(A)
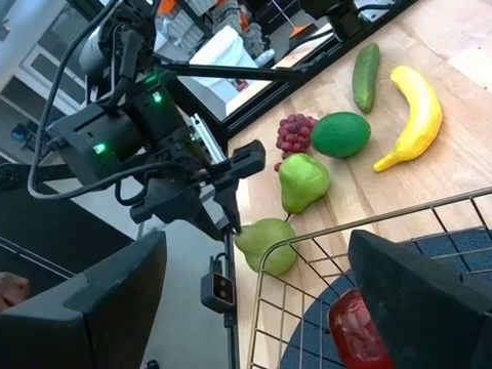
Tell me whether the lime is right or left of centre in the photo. right
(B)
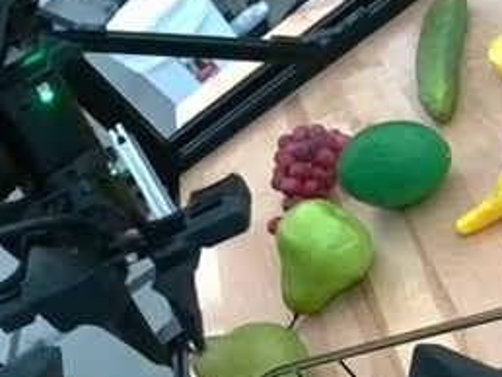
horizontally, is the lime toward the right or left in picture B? right
